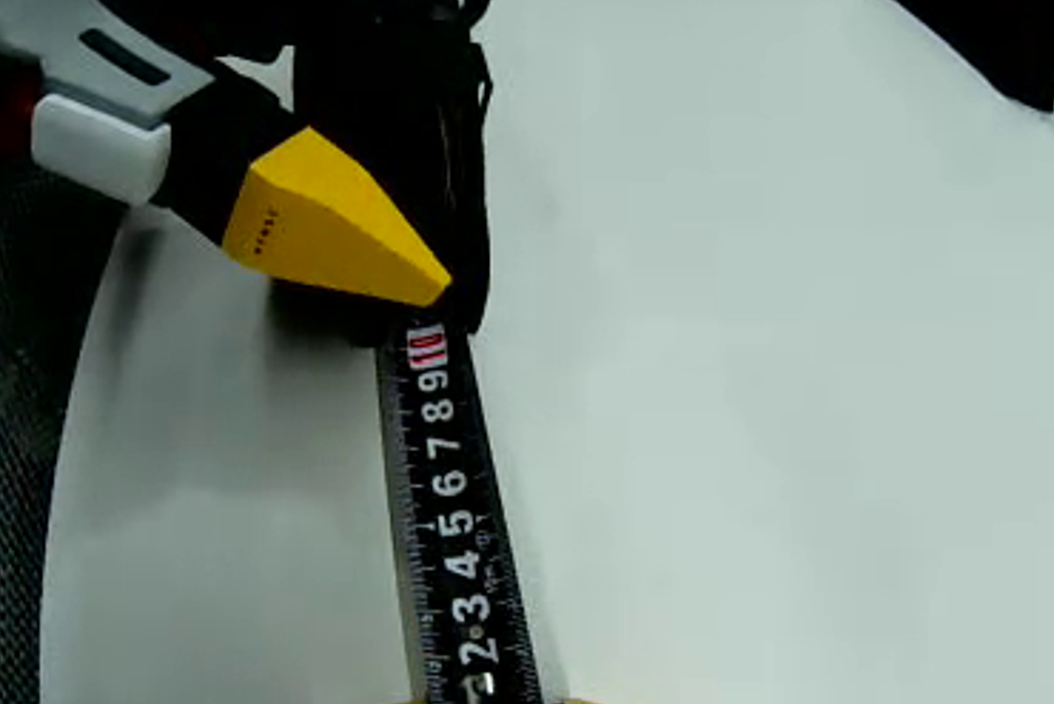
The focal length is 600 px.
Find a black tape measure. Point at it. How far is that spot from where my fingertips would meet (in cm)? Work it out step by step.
Where the fingertips would meet: at (514, 678), depth: about 12.5 cm
Black tape measure: at (454, 551), depth: about 11.9 cm
Ahead = object depth - fingertip depth = 11.9 - 12.5 = -0.6 cm
Right of the fingertips: about -1.3 cm
Down from the fingertips: about -3.2 cm
Straight-line distance = sqrt(ahead^2 + right^2 + down^2) = sqrt((-0.6)^2 + (-1.3)^2 + (-3.2)^2) = 3.5 cm
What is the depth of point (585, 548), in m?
0.142
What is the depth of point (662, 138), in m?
0.217
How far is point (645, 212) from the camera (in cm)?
19.6
